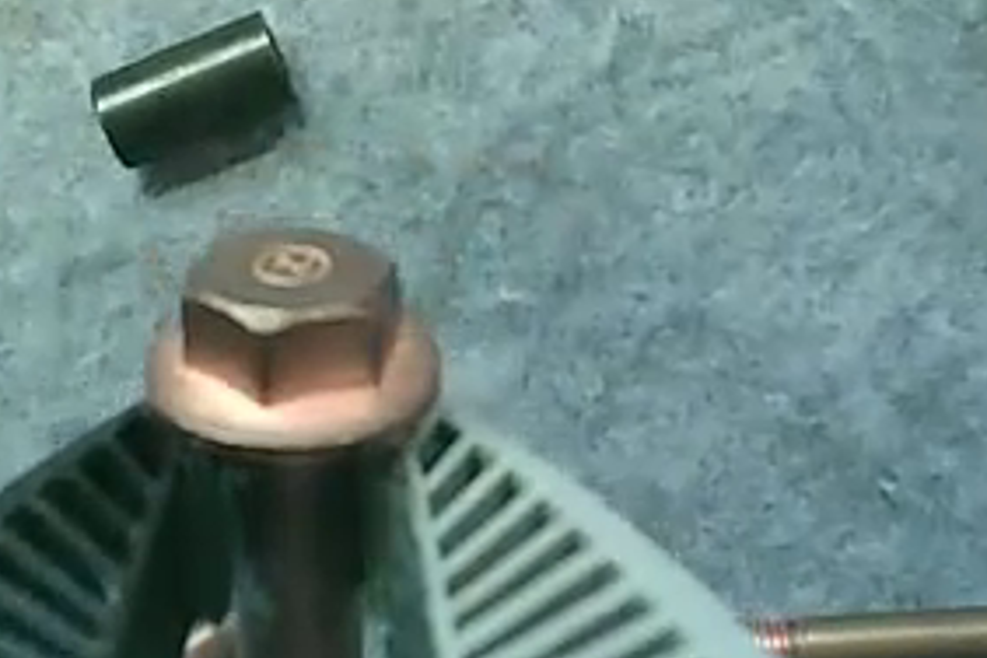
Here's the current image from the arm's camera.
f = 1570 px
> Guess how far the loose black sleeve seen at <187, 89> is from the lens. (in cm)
Approximately 28.2 cm.
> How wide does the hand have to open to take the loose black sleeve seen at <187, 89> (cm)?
Somewhere near 1.9 cm.
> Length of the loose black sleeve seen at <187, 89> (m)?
I'd say 0.035 m.
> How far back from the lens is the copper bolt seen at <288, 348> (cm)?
Depth: 10.9 cm.
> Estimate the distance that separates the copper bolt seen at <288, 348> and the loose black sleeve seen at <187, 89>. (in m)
That's roughly 0.177 m.
